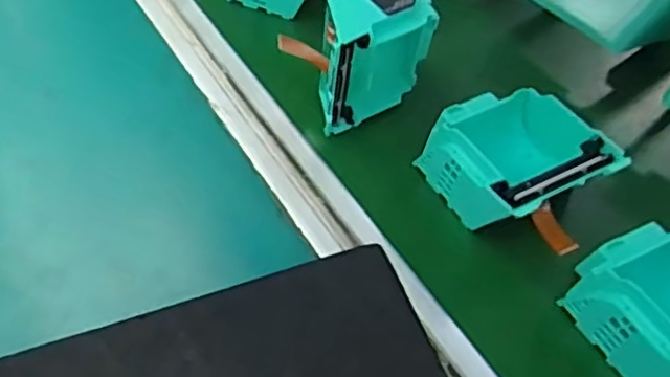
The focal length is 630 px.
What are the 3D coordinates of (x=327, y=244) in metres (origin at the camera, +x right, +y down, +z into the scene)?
(-0.007, 0.030, 0.345)

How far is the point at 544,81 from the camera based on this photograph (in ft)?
1.508

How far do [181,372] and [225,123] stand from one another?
6.62 inches

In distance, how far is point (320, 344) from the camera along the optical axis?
305 mm

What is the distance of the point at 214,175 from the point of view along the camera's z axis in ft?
1.229

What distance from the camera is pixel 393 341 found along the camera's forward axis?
308 mm

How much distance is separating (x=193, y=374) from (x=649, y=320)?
0.659 ft

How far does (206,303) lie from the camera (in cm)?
30.6

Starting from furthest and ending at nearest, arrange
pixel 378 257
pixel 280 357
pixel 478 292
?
pixel 478 292
pixel 378 257
pixel 280 357

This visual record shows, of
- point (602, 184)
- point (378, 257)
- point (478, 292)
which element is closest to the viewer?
point (378, 257)

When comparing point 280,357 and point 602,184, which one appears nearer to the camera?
point 280,357

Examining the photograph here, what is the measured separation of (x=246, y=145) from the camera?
0.384 metres

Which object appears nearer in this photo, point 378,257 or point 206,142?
point 378,257

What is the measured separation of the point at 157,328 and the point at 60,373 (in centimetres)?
5.0

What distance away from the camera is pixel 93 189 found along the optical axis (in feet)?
1.189

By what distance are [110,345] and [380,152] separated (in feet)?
0.646

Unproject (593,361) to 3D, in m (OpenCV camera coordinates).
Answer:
(0.119, 0.083, 0.333)

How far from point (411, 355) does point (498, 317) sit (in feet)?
0.258

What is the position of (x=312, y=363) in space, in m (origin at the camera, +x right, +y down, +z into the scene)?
(-0.013, 0.083, 0.299)

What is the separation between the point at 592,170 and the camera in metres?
0.354

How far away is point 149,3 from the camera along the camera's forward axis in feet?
1.495

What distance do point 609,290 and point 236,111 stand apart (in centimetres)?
22.4

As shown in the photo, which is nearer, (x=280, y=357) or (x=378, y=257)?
(x=280, y=357)
